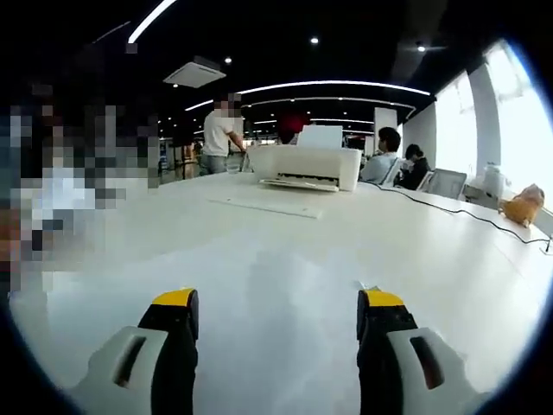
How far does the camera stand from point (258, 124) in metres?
5.342

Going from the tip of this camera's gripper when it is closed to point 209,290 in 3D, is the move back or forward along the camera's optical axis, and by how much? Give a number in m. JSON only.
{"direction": "forward", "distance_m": 0.023}

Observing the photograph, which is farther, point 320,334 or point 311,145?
point 311,145

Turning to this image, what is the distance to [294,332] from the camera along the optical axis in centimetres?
11.1

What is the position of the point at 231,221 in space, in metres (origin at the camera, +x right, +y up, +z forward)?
(-0.083, -0.020, 0.322)

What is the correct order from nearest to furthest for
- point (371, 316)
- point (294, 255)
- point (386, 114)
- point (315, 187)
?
point (371, 316) < point (294, 255) < point (315, 187) < point (386, 114)

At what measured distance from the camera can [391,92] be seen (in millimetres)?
3164

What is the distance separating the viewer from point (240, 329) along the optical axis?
0.111m

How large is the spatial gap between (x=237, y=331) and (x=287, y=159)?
628 millimetres

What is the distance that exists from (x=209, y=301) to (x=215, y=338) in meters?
0.041

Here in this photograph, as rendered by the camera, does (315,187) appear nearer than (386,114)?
Yes

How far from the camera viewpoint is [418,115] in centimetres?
343.9

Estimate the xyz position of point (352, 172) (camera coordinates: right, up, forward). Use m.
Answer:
(0.254, 0.129, 0.571)

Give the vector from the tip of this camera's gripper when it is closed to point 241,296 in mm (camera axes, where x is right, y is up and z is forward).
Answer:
(-43, -21, 19)

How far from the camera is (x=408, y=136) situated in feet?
14.356

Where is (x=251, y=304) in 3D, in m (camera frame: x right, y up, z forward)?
(-0.021, -0.079, 0.138)

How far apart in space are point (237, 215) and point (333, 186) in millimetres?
340

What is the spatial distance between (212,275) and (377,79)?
4284 mm

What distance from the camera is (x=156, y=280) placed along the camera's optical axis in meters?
0.152

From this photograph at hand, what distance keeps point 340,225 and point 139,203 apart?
551mm

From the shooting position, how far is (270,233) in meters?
0.278

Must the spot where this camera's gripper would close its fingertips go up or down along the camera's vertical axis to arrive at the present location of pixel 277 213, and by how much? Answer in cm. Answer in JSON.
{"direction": "up", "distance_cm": 4.9}

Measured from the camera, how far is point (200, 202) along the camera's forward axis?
44.2 centimetres

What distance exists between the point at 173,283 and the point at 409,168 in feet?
8.402

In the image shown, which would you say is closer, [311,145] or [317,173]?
[317,173]

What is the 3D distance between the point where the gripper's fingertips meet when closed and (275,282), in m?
0.045

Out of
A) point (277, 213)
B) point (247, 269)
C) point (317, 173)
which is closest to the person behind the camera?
point (247, 269)
